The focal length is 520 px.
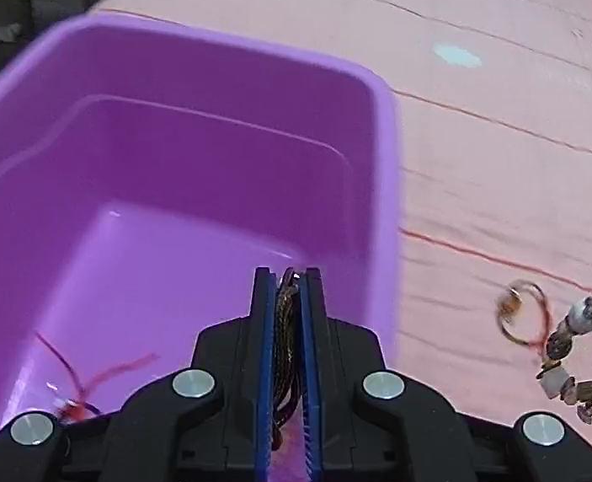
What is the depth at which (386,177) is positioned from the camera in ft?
0.905

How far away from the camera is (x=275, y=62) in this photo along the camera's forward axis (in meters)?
0.339

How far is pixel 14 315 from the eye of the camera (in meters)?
0.337

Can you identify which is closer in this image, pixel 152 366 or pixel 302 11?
pixel 152 366

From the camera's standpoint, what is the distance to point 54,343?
36.8 centimetres

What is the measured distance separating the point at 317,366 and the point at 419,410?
20 mm

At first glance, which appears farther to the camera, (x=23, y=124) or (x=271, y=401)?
(x=23, y=124)

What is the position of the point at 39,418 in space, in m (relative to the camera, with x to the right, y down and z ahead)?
(-0.040, 0.029, 0.071)

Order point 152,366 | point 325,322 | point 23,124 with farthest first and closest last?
point 152,366 → point 23,124 → point 325,322

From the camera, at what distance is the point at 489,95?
67.0 centimetres

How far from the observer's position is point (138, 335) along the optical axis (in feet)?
1.272

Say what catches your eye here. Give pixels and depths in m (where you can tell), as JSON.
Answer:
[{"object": "bed", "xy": [582, 113], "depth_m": 0.683}, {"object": "dark thin chain", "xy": [287, 332]}, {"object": "purple bin", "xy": [119, 231], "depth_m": 0.443}]

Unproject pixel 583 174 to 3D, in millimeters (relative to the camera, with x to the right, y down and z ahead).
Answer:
(376, -74, 597)

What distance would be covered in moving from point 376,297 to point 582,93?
0.705 m

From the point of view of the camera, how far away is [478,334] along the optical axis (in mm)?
434

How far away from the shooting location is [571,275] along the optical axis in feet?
1.613

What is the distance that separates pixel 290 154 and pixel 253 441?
12.97 inches

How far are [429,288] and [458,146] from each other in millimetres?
216
